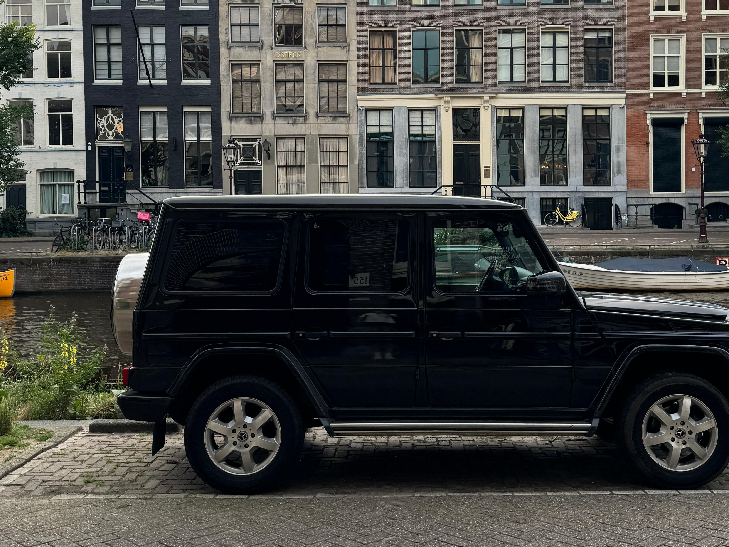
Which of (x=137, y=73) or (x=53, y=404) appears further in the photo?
(x=137, y=73)

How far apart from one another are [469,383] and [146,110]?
140 ft

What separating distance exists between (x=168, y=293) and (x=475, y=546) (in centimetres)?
262

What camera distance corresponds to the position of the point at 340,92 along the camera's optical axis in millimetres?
45969

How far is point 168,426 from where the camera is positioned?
24.7 ft

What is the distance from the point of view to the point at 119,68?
4586 centimetres

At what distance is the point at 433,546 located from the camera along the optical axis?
15.8ft

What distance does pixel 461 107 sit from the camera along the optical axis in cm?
4508

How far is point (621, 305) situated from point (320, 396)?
7.08 ft

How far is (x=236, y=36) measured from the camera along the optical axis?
4623 centimetres

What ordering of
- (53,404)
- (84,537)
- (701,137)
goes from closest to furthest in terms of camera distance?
(84,537)
(53,404)
(701,137)

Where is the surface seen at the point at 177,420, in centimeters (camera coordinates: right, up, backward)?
(-134, -105, -640)

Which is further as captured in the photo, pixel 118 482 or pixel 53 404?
pixel 53 404

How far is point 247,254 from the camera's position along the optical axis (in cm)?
605

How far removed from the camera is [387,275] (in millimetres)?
5999

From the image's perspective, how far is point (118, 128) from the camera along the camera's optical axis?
45.6 metres

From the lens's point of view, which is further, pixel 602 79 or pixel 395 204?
pixel 602 79

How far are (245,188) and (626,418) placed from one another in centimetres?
4169

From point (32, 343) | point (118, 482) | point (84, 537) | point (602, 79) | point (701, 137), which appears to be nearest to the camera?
point (84, 537)

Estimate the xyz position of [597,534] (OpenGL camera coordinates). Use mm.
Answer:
(1318, -1480, -4956)

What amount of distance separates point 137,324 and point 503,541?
110 inches

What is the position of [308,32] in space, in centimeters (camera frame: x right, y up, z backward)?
(-288, 1246, -4595)

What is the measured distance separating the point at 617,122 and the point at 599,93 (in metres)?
1.74
